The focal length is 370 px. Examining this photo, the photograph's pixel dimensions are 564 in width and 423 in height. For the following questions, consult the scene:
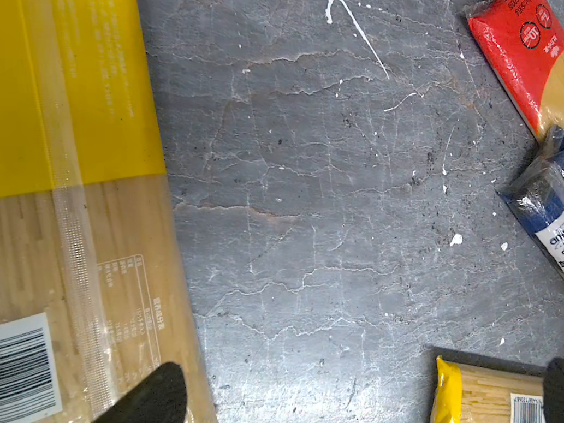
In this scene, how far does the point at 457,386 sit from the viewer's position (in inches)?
9.41

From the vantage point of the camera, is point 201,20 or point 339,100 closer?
point 201,20

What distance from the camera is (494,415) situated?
0.794ft

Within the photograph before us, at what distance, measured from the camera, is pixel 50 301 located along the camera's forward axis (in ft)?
0.597

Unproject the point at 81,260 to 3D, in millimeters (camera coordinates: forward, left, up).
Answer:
(184, 82, -18)

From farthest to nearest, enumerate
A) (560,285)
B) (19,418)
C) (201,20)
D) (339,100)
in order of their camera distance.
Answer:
(560,285) → (339,100) → (201,20) → (19,418)

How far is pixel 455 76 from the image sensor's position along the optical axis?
0.874 feet

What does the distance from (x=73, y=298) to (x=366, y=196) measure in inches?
6.41

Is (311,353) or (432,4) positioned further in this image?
(432,4)

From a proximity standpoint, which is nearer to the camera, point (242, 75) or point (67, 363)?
point (67, 363)

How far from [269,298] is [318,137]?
9.8 centimetres

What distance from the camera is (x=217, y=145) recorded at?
0.225 m

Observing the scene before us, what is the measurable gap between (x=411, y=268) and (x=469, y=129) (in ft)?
0.385

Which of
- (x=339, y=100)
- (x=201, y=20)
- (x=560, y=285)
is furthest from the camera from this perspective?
(x=560, y=285)

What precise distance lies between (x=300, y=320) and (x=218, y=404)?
0.193 feet

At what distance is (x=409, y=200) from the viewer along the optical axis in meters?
0.255

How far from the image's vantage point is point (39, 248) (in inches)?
7.13

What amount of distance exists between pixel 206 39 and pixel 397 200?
0.156 meters

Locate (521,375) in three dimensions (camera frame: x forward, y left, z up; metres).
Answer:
(0.263, -0.188, -0.121)

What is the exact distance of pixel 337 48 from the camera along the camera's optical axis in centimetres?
24.3

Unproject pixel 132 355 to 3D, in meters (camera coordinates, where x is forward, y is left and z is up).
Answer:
(0.188, 0.062, -0.058)

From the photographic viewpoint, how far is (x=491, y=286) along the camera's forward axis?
0.894ft

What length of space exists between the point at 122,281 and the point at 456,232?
21.8 cm
